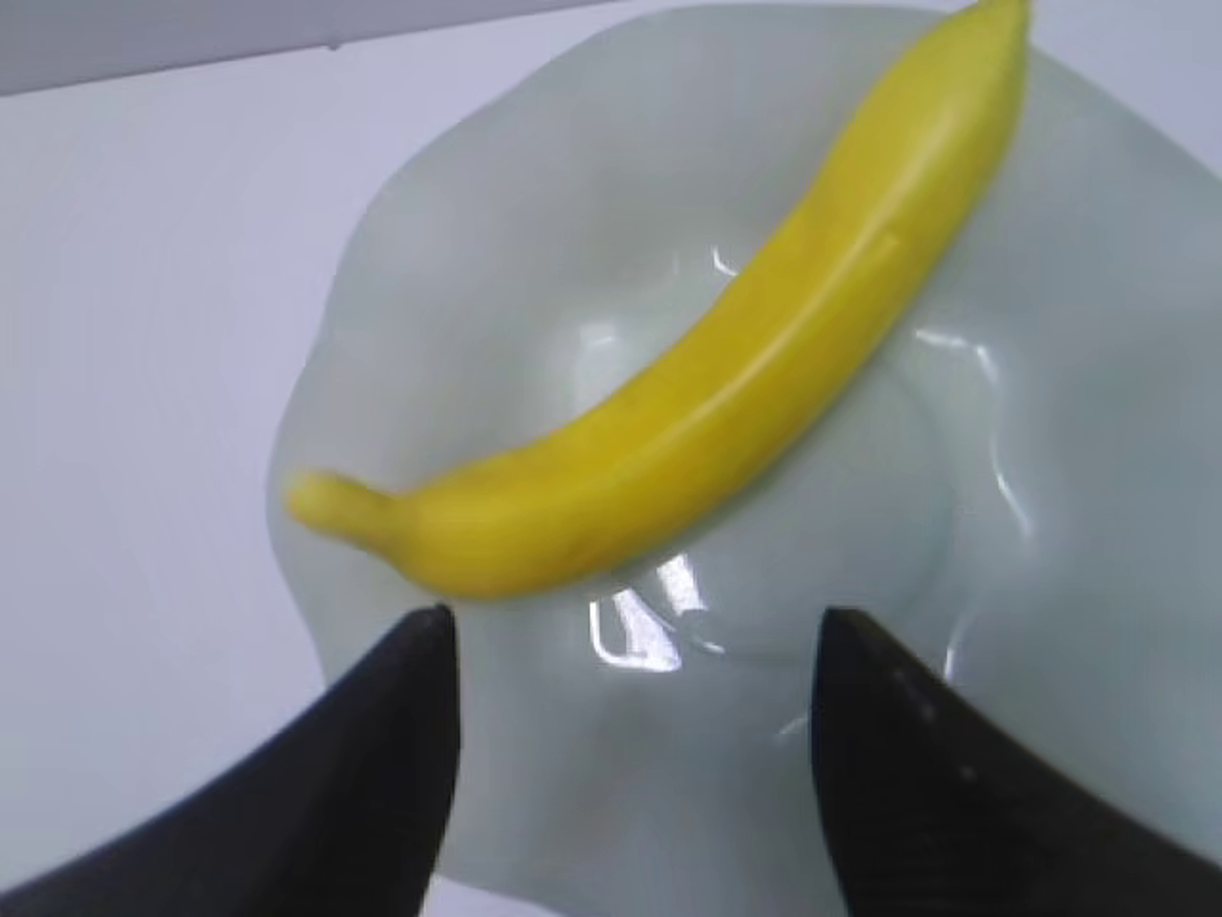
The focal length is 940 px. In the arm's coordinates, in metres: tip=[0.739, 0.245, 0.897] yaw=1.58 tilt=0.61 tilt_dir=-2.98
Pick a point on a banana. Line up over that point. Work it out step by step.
Banana: pixel (545, 514)
Spot straight below the gripper: (671, 673)
Offset right in the image ≈ -0.027 m
Offset up in the image ≈ 0.035 m
Image right, in the arm's axes = (cos(yaw), sin(yaw)) = (cos(1.58), sin(1.58)) = (-0.009, 1.000)
Image up, in the arm's axes = (-sin(yaw), cos(yaw)) = (-1.000, -0.009)
Move = offset right × image right + offset up × image up = -0.027 × (-0.009, 1.000) + 0.035 × (-1.000, -0.009) = (-0.035, -0.027) m
Goal = tip + move = (0.739, 0.245) + (-0.035, -0.027) = (0.704, 0.218) m
Distance to move = √((-0.035)² + (-0.027)²) = 0.044 m
Lined up before moving (within 0.02 m)? 0.044 ≥ 0.02, so no
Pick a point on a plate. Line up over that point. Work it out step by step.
Plate: pixel (1007, 491)
Spot straight below the gripper: (671, 673)
Offset right in the image ≈ 0.084 m
Offset up in the image ≈ 0.045 m
Image right, in the arm's axes = (cos(yaw), sin(yaw)) = (cos(1.58), sin(1.58)) = (-0.009, 1.000)
Image up, in the arm's axes = (-sin(yaw), cos(yaw)) = (-1.000, -0.009)
Move = offset right × image right + offset up × image up = 0.084 × (-0.009, 1.000) + 0.045 × (-1.000, -0.009) = (-0.046, 0.084) m
Goal = tip + move = (0.739, 0.245) + (-0.046, 0.084) = (0.693, 0.329) m
Distance to move = √((-0.046)² + 0.084²) = 0.096 m
Lined up before moving (within 0.02 m)? 0.096 ≥ 0.02, so no
